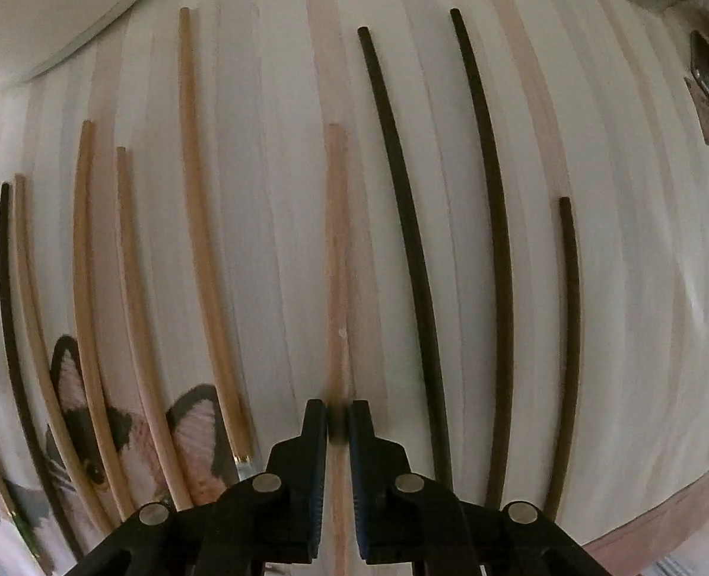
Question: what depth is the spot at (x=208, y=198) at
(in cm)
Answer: About 13 centimeters.

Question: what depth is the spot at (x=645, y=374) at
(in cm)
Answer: About 13 centimeters.

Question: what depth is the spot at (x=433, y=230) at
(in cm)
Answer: About 12 centimeters.

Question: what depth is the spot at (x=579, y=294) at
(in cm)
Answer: About 12 centimeters.

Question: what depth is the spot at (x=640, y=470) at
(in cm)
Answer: About 13 centimeters.

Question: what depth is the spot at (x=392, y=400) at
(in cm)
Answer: About 12 centimeters.

